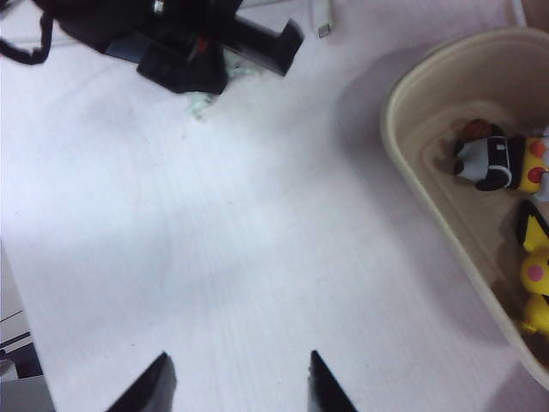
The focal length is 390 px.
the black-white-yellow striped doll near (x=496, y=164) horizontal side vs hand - right
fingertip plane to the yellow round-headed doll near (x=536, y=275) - 0.096 m
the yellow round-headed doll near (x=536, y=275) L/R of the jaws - right
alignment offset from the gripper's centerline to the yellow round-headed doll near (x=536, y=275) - right 0.141 m; down 0.057 m
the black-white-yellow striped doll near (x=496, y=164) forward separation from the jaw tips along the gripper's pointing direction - 0.134 m
